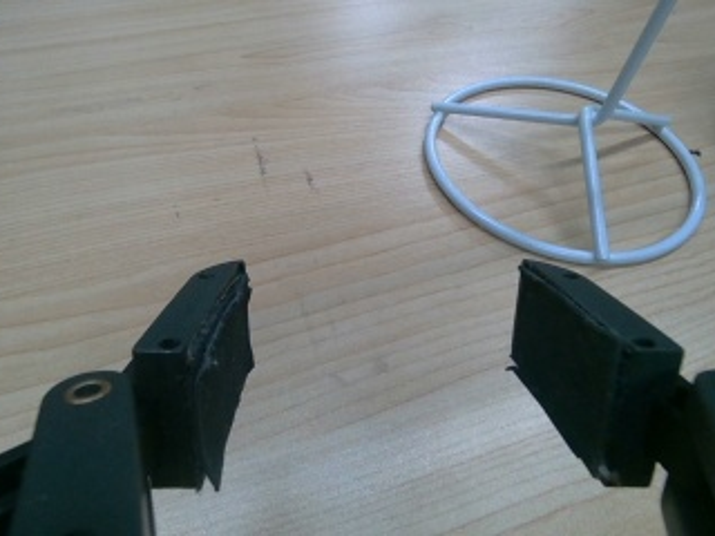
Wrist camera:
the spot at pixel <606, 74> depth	12 inches
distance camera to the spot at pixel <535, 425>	7 inches
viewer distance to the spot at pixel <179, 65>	11 inches
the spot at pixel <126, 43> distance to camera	12 inches
